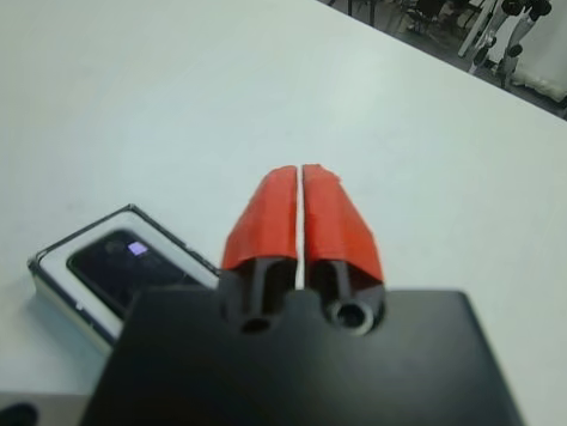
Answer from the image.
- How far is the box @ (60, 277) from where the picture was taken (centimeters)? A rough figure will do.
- 14 cm
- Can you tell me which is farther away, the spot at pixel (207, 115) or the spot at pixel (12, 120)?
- the spot at pixel (207, 115)
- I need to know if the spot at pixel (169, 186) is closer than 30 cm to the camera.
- yep
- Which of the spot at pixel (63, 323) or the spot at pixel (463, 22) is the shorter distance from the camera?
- the spot at pixel (63, 323)
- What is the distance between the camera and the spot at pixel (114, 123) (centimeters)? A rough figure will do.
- 25 cm
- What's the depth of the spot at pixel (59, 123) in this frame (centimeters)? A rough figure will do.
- 24 cm
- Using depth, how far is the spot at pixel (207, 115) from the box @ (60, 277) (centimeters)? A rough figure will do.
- 18 cm
